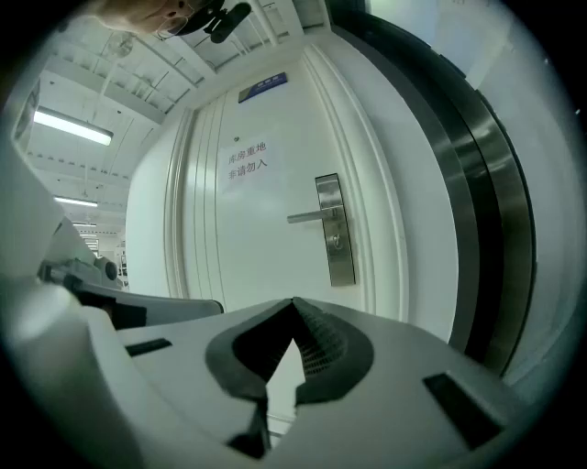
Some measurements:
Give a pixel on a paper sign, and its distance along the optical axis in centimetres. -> (247, 158), 53 cm
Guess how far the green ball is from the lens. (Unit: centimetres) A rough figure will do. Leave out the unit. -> Can't see any green ball
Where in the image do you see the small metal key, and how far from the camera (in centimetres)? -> Not in the image
